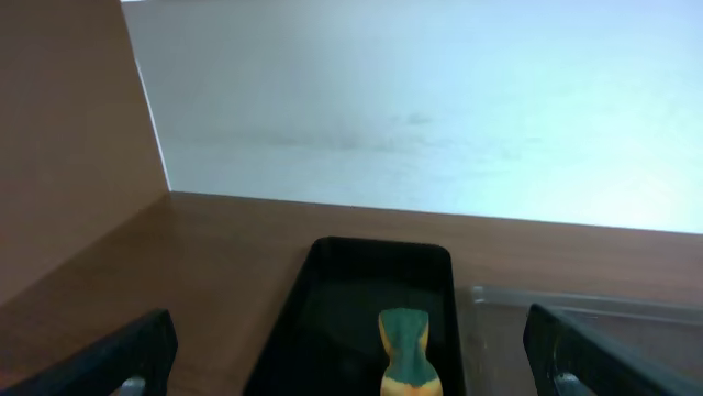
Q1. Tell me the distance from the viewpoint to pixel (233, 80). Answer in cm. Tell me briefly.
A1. It's about 61.8 centimeters away.

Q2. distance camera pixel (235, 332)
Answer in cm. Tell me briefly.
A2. Depth: 40.6 centimeters.

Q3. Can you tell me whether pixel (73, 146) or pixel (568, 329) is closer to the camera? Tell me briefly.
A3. The nearer one is pixel (568, 329).

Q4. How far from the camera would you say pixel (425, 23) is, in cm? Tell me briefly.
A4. The depth is 52.4 centimeters.

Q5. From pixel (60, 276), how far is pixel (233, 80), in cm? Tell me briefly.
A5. About 39.5 centimeters, straight-line.

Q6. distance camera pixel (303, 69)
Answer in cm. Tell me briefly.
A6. That's 58.6 centimeters.

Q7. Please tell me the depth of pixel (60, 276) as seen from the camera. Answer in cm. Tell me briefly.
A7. 50.3 centimeters from the camera.

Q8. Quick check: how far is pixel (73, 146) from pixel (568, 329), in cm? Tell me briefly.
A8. roughly 65.6 centimeters

